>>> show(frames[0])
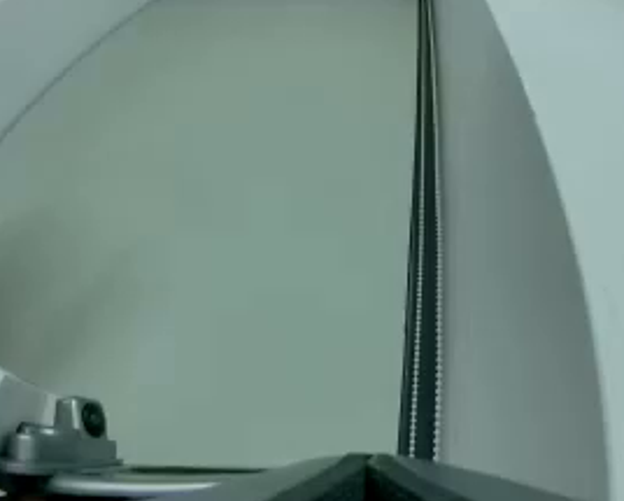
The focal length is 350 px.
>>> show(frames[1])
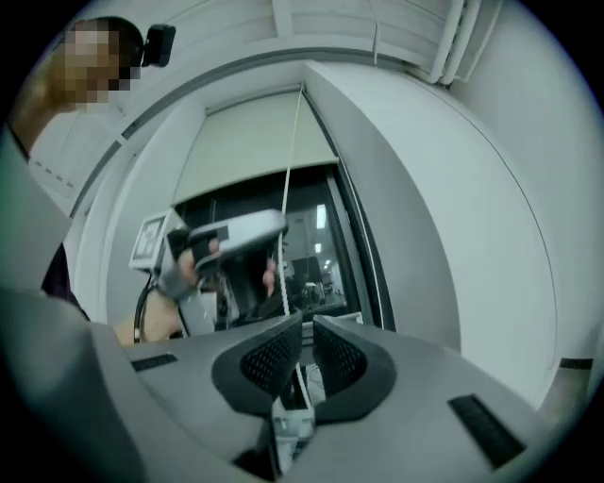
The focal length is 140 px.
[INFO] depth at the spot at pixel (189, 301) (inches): 4.5
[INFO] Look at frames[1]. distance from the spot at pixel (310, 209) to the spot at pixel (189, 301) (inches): 18.3
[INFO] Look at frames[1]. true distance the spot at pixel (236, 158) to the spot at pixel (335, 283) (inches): 24.9
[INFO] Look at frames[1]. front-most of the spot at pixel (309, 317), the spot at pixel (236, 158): spot at pixel (309, 317)
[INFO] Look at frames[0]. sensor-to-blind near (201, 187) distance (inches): 17.3
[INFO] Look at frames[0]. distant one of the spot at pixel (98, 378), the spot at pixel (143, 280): spot at pixel (143, 280)
